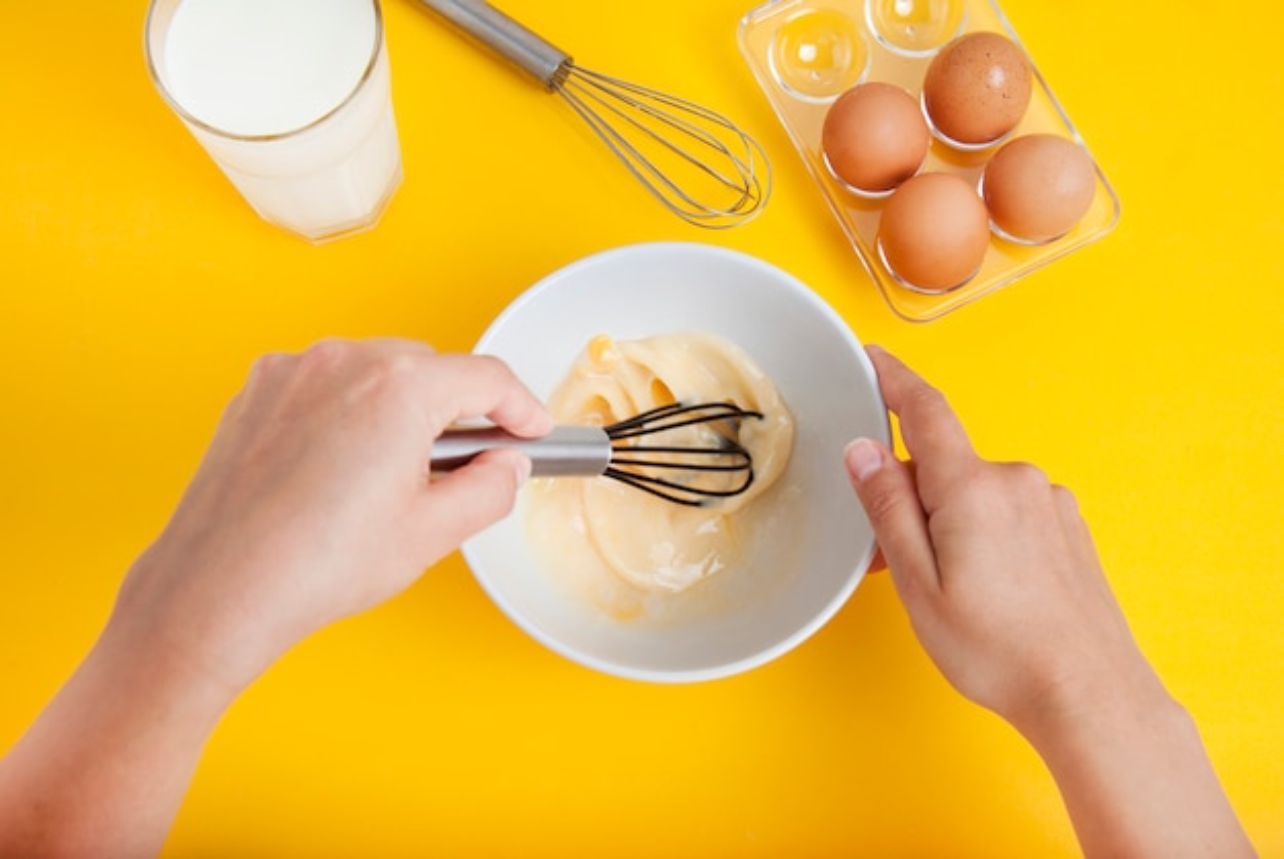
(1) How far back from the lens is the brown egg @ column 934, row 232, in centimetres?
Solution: 74.9cm
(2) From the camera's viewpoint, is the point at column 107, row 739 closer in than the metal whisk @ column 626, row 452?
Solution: Yes
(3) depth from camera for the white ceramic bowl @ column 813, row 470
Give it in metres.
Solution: 0.725m
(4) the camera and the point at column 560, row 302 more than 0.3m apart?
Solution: Yes
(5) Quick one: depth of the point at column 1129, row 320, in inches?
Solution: 31.3in
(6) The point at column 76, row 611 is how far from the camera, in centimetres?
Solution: 74.6cm
